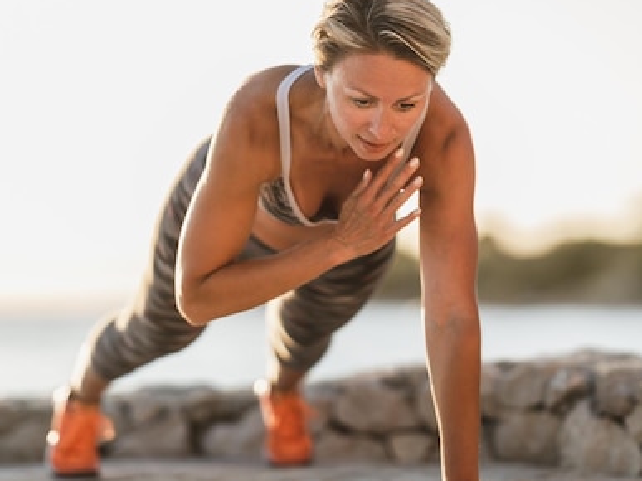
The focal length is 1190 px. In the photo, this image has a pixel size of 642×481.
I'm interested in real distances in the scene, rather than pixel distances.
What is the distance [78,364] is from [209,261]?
5.53ft

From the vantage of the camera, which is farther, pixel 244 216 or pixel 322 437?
pixel 322 437

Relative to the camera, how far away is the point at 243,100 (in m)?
2.97

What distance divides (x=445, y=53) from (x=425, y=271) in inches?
22.8

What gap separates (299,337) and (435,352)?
1.21m

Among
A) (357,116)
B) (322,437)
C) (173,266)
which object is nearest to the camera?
(357,116)

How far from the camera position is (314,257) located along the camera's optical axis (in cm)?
275

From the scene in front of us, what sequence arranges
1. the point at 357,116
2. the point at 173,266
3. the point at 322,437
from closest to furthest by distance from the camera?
the point at 357,116 → the point at 173,266 → the point at 322,437

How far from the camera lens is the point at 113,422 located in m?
5.13

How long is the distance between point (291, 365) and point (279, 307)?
1.14 ft

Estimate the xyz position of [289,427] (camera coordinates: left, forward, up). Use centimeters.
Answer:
(12, 450, -71)

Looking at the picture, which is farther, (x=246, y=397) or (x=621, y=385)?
(x=246, y=397)

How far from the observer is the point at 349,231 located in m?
2.71

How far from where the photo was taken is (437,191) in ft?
9.59

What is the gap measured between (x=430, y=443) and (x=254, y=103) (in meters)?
2.10

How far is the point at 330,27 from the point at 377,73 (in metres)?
0.17

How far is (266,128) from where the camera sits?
2.94 meters

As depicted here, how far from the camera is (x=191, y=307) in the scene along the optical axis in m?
2.90

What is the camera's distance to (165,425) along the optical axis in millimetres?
5114

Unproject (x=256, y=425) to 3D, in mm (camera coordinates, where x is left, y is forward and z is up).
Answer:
(270, 4984, -773)

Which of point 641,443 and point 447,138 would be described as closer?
point 447,138

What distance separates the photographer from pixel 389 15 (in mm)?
2536

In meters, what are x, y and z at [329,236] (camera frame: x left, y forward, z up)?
(-0.02, 2.75, 0.01)
